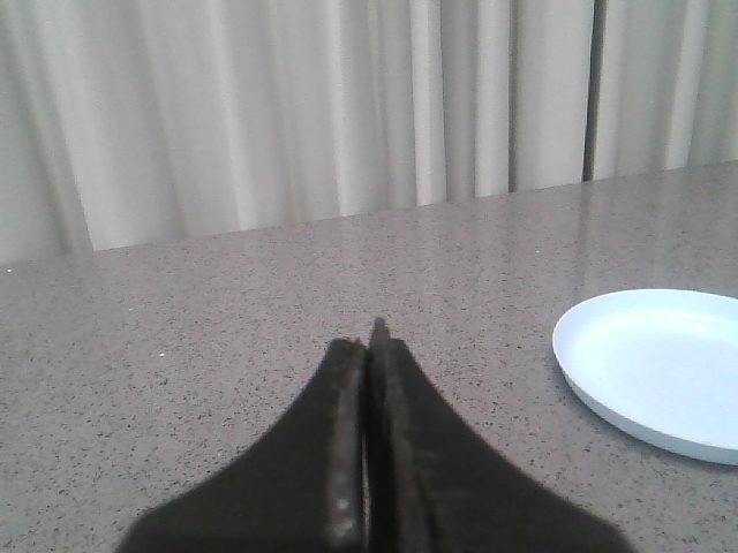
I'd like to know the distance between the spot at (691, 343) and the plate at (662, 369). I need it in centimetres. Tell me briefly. About 4.4 cm apart.
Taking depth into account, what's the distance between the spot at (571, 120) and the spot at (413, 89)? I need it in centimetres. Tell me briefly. ~22.8 cm
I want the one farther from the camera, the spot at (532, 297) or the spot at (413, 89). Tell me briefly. The spot at (413, 89), I'd say.
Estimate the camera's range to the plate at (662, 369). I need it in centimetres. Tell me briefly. 39.6 cm, roughly.
